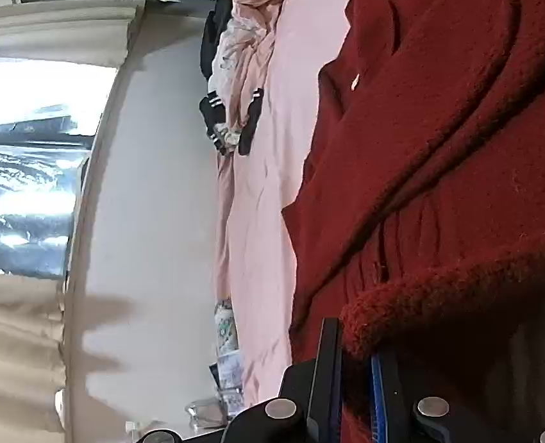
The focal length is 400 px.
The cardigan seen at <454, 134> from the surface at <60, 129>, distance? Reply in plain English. It's about 175.2 centimetres.
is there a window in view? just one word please yes
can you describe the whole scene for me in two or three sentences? a dark red knit garment is spread over a pale pink sheet, with a black gripper reaching in from the bottom edge. some bunched-up fabric in white, pink and black sits near the top. off to the left there's a pale wall and a window with beige curtains, and the view looks tilted.
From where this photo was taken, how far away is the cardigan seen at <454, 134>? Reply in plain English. Somewhere near 24.0 centimetres.
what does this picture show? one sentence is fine a black gripper is at a dark red knit garment laid out on a pale pink sheet, with a curtained window off to the side.
